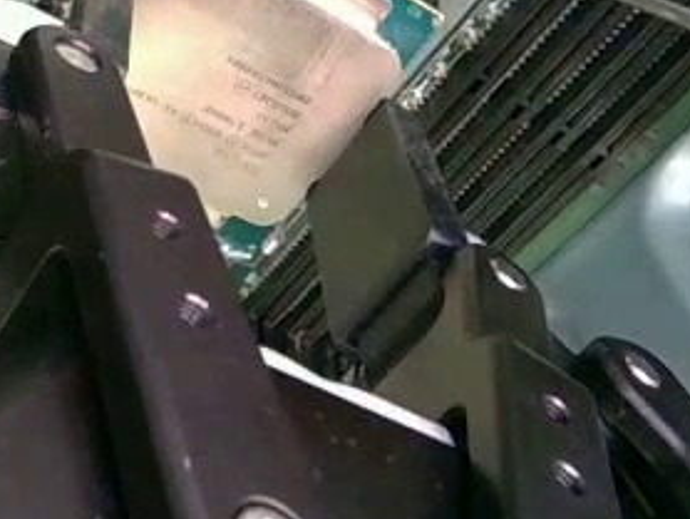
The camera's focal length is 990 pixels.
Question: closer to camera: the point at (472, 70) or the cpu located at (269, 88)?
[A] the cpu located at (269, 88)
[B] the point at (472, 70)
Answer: A

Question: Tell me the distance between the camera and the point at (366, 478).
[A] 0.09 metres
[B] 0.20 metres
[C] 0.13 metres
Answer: A

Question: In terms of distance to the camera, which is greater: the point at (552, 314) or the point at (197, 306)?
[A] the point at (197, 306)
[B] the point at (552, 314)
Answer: B

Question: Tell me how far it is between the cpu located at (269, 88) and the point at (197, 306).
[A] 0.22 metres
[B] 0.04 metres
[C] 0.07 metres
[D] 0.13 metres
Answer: C

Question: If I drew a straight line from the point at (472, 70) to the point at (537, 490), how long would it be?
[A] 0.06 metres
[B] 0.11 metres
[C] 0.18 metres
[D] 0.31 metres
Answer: B

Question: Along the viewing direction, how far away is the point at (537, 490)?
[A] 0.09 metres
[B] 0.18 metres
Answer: A

